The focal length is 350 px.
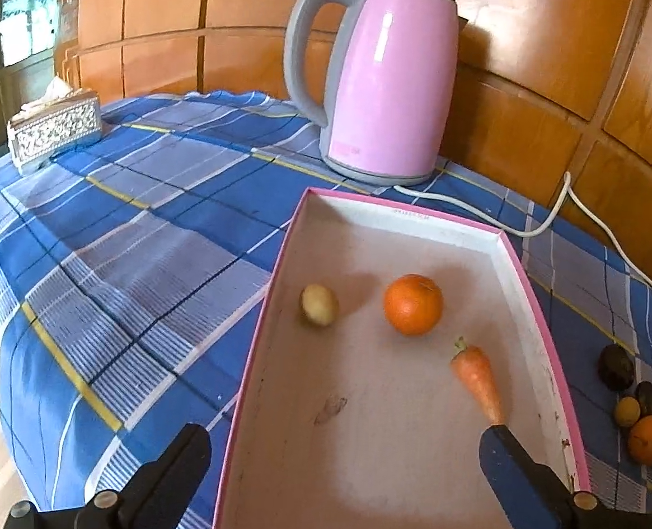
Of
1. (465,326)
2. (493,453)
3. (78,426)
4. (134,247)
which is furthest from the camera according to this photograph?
(134,247)

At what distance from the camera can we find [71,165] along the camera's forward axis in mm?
399

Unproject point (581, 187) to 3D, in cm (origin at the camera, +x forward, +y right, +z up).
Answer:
(40.1, 37.2, 13.6)

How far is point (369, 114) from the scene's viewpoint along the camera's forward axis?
334 mm

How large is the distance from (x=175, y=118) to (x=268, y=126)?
183mm

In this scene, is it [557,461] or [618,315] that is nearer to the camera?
[557,461]

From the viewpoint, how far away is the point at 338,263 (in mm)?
262

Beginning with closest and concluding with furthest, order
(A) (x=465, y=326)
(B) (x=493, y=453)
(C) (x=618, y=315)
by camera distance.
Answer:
(B) (x=493, y=453)
(A) (x=465, y=326)
(C) (x=618, y=315)

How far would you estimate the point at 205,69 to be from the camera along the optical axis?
655 millimetres

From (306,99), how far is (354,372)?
292 mm

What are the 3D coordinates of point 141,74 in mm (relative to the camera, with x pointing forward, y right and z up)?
(745, -502, 548)

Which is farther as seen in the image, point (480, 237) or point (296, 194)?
point (296, 194)

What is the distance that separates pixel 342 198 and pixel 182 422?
0.217m

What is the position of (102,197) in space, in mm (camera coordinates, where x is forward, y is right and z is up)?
(325, -250, 87)

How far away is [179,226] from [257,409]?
19.0 cm

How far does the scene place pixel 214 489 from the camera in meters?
0.129

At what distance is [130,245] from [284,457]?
0.720 ft

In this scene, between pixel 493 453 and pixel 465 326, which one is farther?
pixel 465 326

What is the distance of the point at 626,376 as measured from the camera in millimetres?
199

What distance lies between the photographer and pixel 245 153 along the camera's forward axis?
415mm

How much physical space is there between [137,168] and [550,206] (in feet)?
1.911

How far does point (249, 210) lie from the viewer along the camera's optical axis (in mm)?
315

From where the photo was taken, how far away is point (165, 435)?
14.5 centimetres
